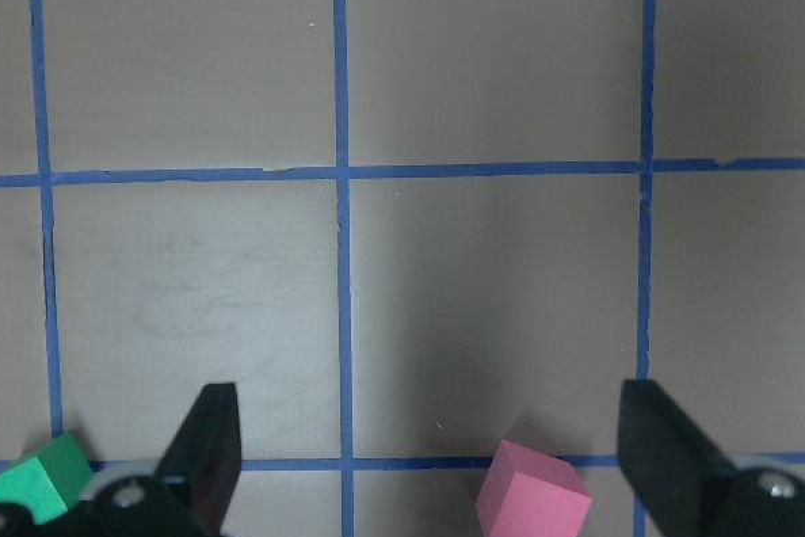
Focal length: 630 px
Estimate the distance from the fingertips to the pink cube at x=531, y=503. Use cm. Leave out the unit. 35.0
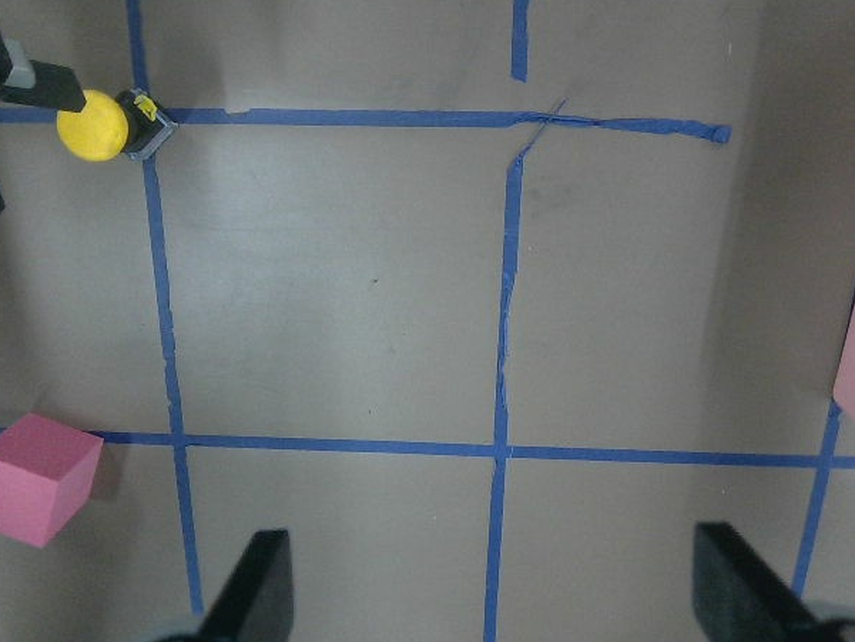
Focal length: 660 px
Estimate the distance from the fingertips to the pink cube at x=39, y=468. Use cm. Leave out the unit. 42.0
